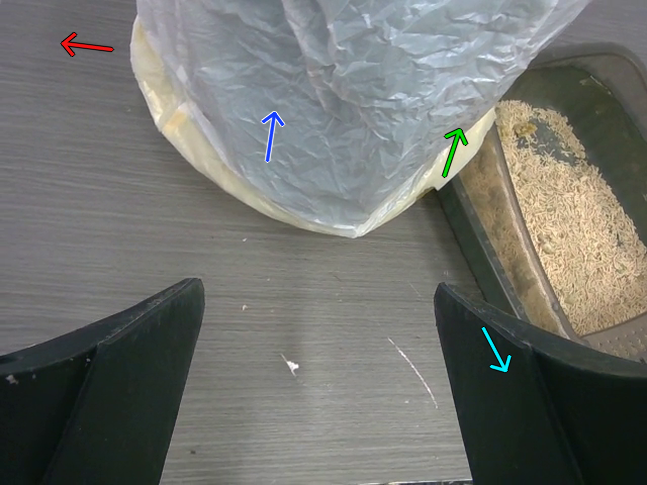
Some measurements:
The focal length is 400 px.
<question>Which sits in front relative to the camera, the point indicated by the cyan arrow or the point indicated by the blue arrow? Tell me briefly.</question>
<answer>Looks like the point indicated by the cyan arrow.</answer>
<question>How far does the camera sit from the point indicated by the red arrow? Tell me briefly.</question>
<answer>Close to 0.403 m.</answer>
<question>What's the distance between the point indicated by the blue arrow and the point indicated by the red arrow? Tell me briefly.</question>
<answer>approx 0.319 m</answer>
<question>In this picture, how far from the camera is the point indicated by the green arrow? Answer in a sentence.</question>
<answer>It's 0.245 m away.</answer>
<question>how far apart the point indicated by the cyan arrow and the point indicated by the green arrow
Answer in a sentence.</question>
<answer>It comes to 0.187 m.</answer>
